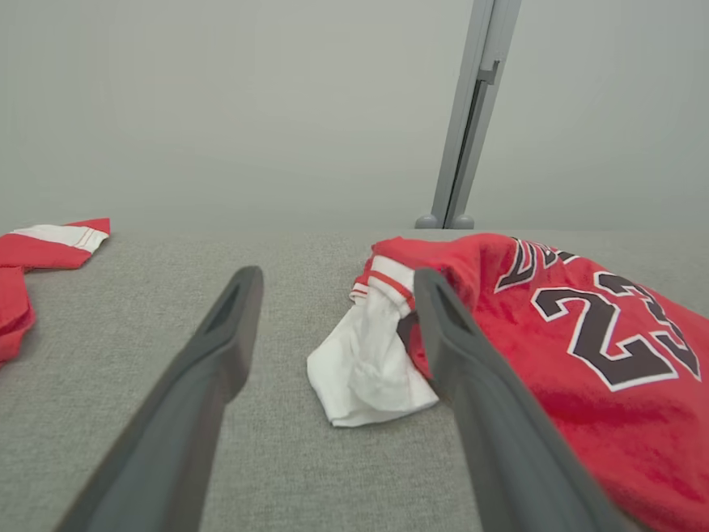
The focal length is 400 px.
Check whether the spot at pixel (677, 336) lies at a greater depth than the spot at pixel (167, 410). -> Yep
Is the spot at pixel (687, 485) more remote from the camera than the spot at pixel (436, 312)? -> Yep
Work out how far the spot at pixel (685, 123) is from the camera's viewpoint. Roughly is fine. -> 67 centimeters
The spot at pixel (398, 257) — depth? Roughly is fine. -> 21 centimeters
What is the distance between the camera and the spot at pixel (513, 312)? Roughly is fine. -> 24 centimeters
